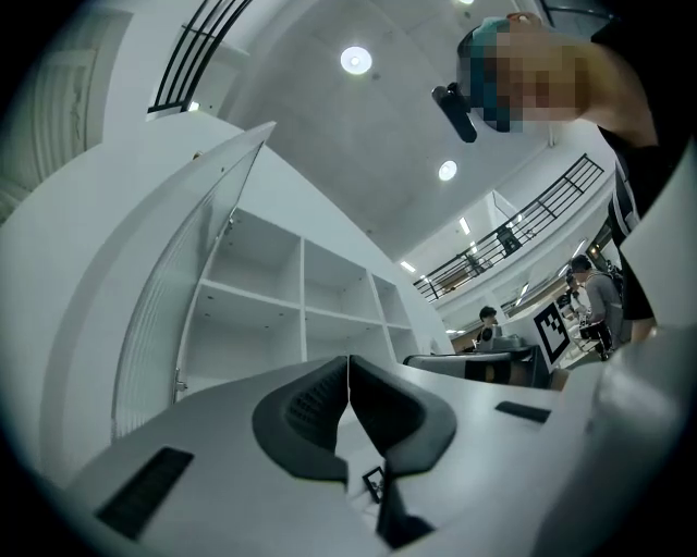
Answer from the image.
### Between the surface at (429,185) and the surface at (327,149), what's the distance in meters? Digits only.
3.39

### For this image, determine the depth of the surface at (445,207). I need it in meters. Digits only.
5.04

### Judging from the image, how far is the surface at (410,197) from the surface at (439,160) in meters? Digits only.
1.53

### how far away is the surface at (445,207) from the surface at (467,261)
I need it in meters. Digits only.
2.09

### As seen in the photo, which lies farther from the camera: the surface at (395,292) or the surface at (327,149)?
surface at (327,149)

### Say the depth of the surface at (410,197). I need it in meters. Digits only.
5.09

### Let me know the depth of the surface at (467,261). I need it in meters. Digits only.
4.44

